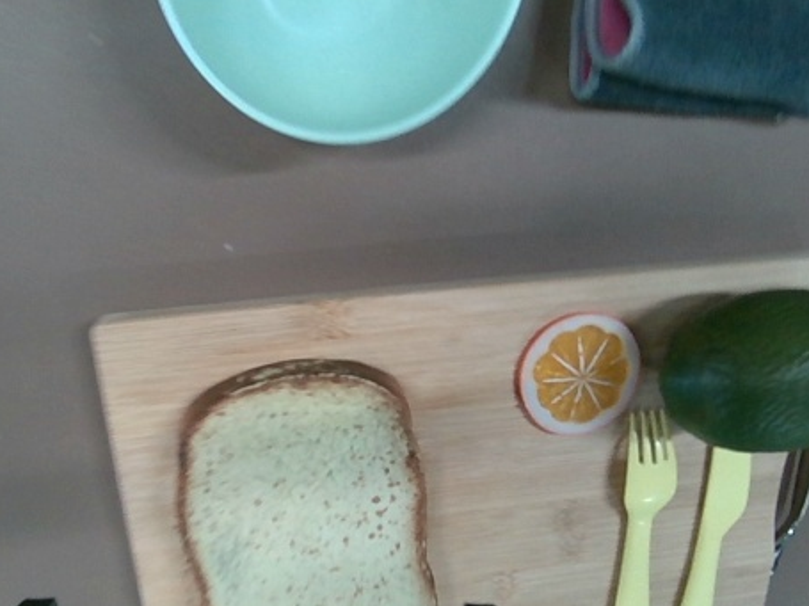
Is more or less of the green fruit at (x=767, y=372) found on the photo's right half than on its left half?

More.

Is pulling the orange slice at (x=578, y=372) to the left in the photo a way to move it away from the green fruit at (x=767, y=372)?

Yes.

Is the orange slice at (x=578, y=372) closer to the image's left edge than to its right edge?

No.

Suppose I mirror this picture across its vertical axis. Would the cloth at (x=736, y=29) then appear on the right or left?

Left.

